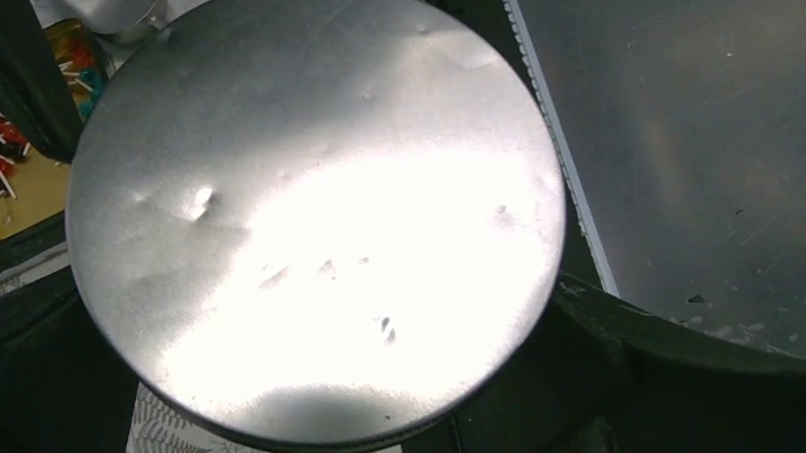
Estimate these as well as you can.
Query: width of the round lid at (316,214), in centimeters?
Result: 7.9 centimeters
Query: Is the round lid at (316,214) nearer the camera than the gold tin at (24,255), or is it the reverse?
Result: the round lid
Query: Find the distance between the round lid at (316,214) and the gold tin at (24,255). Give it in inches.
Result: 16.2 inches
